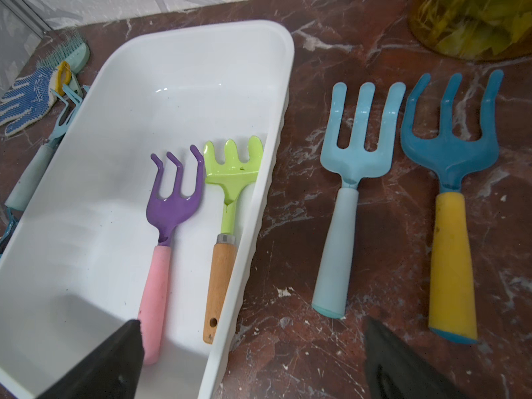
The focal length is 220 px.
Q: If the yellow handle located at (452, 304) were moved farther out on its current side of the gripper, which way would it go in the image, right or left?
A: right
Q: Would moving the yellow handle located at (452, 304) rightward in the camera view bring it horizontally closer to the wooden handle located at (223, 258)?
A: no
